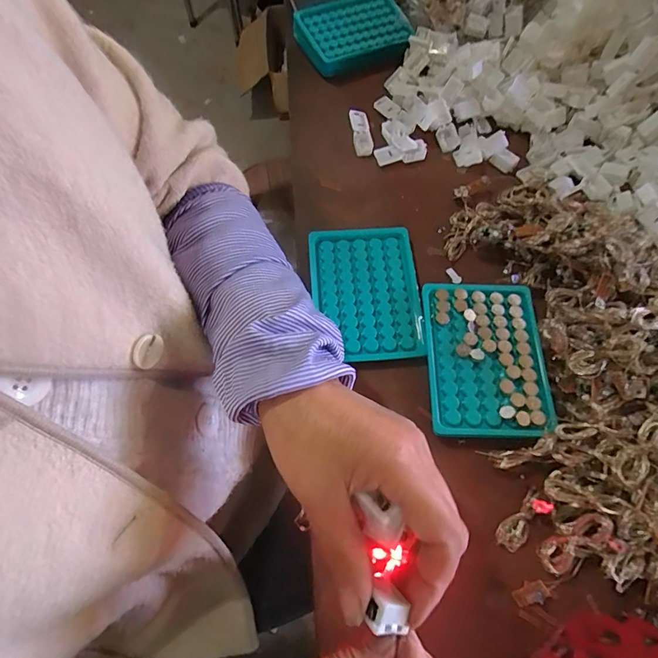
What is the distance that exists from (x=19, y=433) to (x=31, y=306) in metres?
0.060

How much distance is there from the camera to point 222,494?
0.316 meters

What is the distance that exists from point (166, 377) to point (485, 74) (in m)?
0.461

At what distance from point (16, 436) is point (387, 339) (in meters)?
0.262

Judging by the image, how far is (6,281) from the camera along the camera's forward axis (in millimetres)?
186

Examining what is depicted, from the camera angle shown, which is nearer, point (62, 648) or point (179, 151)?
point (62, 648)

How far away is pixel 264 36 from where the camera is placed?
172.8 centimetres

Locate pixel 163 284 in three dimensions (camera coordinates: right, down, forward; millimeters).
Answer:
(-101, -27, 252)

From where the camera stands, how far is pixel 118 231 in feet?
0.728

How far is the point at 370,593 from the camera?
198 mm

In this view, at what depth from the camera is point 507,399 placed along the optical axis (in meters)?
0.326

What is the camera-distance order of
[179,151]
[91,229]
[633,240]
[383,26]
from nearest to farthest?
1. [91,229]
2. [179,151]
3. [633,240]
4. [383,26]

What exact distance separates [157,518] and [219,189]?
238mm

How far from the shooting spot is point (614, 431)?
0.292 m

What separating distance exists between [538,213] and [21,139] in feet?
1.346

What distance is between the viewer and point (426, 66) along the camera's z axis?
19.93 inches

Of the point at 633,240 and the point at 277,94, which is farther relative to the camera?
the point at 277,94

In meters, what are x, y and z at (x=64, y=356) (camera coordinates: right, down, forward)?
(-0.135, 0.014, 0.211)

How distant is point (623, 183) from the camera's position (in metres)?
0.423

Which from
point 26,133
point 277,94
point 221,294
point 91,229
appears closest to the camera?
point 26,133

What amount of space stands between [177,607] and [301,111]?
20.01 inches

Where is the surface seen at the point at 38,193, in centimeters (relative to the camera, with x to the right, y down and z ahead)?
(-13.5, -6.3, 19.2)

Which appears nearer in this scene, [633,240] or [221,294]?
[221,294]
